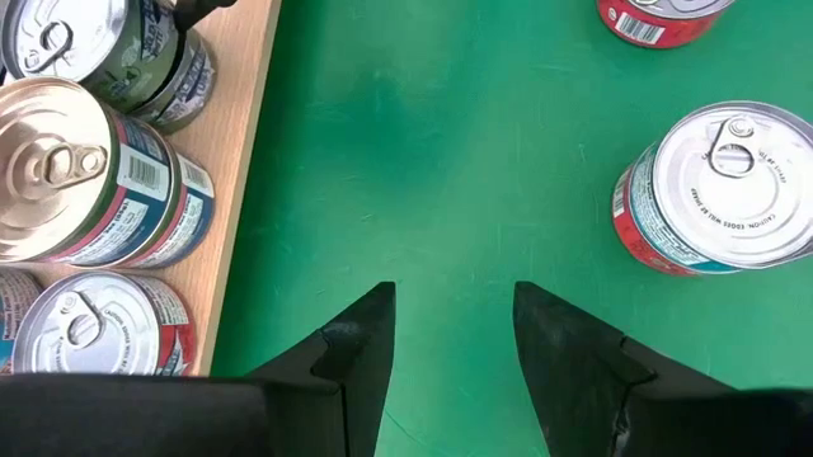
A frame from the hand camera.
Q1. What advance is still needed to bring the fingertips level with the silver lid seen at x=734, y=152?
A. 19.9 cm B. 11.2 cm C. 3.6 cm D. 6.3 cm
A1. B. 11.2 cm

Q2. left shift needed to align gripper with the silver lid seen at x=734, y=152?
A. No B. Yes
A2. A. No

